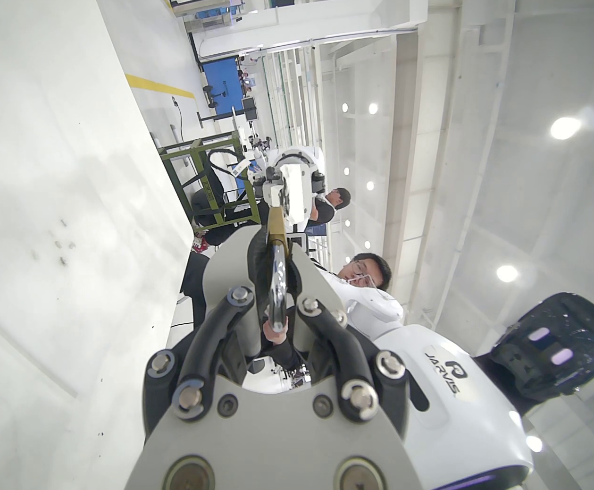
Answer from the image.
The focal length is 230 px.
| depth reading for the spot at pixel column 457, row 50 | 3.0 m |
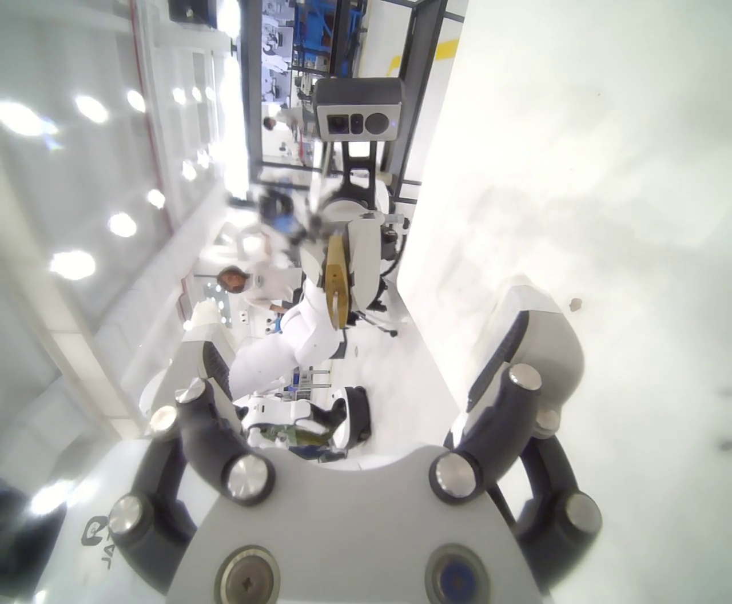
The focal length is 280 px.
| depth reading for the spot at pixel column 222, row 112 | 4.7 m |
